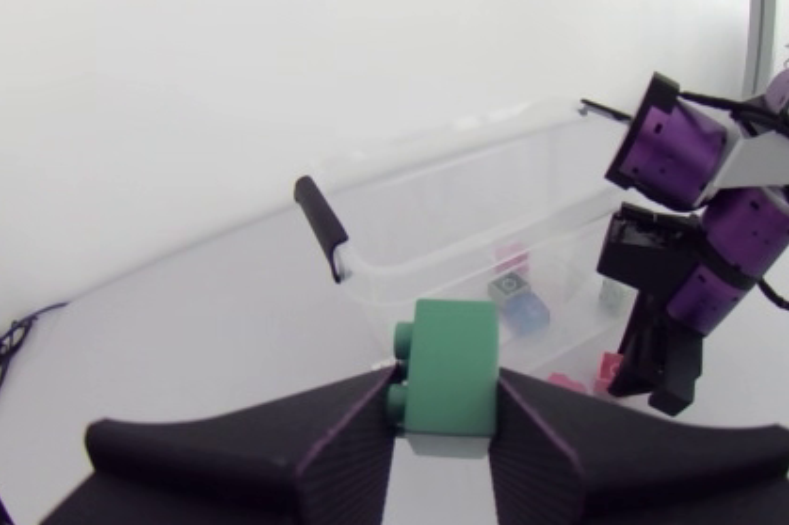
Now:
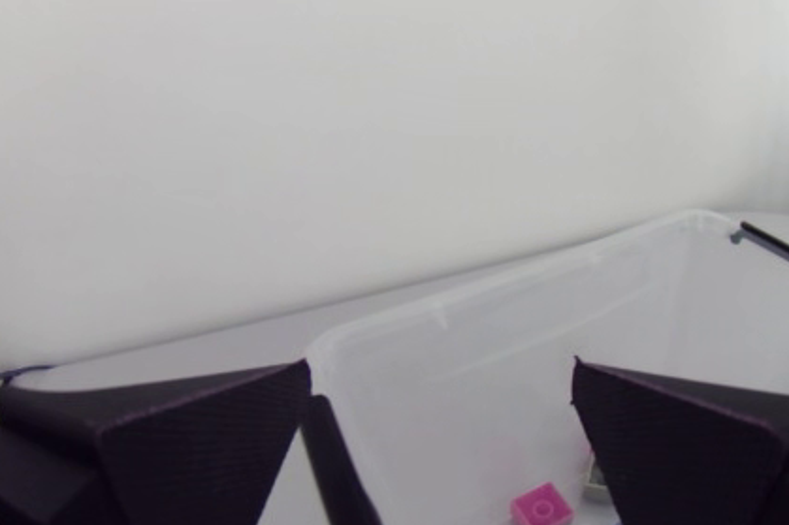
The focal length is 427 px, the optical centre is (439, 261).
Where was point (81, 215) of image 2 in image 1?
[97, 163]
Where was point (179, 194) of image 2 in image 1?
[176, 135]
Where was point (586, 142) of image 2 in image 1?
[481, 67]
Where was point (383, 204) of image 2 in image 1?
[327, 126]
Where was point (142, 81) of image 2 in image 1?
[143, 55]
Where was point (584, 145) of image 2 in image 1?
[479, 70]
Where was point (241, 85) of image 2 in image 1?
[219, 50]
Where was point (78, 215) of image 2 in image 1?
[93, 163]
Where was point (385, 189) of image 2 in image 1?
[327, 115]
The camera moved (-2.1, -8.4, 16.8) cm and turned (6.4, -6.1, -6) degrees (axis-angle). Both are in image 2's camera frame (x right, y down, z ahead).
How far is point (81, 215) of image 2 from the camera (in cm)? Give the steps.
Same point in image 1: (97, 163)
Lens distortion: too large to triangulate
Estimated depth ≈ 36.3 cm
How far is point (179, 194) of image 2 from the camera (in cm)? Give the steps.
Same point in image 1: (176, 135)
Lens distortion: too large to triangulate
Estimated depth ≈ 40.2 cm
